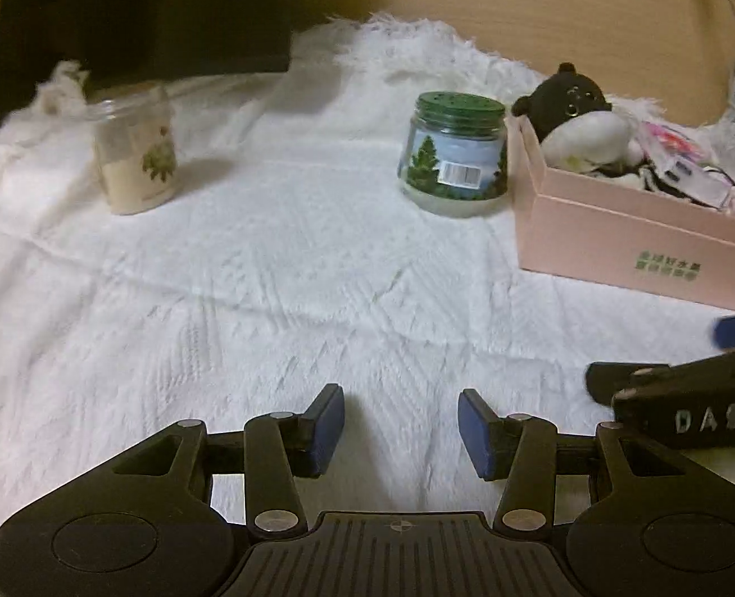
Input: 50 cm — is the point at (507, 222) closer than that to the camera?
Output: yep
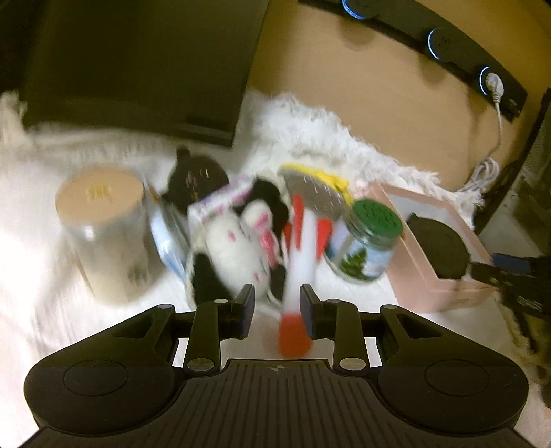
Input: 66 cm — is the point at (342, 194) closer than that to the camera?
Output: yep
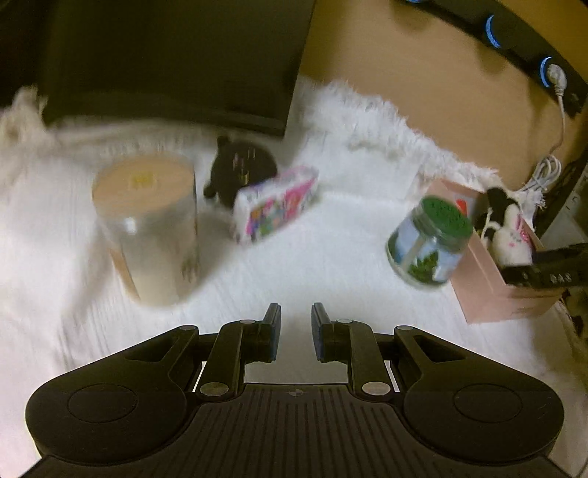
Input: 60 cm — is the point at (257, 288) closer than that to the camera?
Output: yep
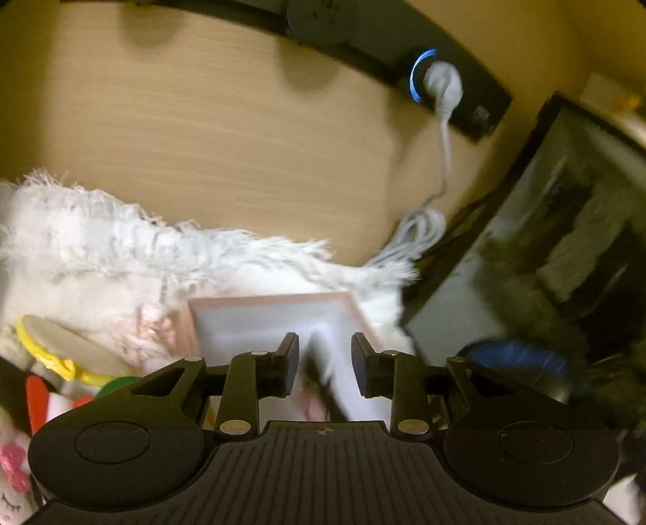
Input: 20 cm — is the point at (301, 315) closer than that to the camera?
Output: nope
